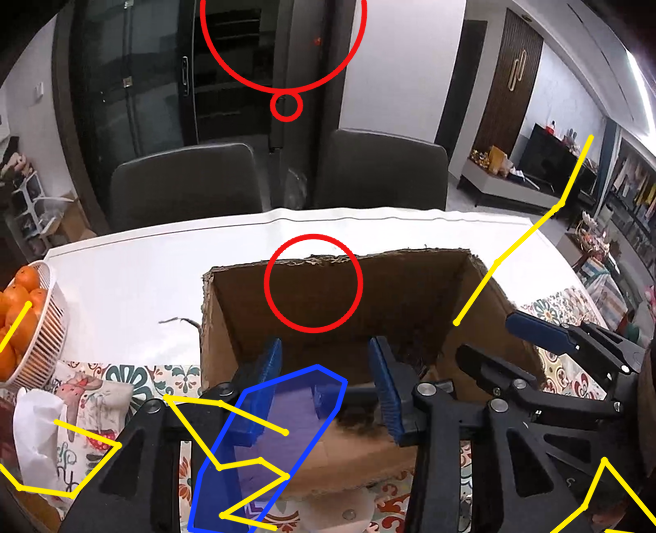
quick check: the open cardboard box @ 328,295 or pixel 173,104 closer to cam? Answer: open cardboard box @ 328,295
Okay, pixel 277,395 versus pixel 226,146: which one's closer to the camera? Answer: pixel 277,395
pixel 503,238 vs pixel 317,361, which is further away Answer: pixel 503,238
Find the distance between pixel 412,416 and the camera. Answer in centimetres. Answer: 6.8
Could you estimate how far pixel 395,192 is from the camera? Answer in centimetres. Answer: 66.0
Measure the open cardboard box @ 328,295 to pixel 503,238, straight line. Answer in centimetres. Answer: 55.6
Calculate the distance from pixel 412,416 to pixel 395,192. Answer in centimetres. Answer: 67.8
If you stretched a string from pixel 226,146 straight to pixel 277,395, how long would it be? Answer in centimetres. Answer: 46.7
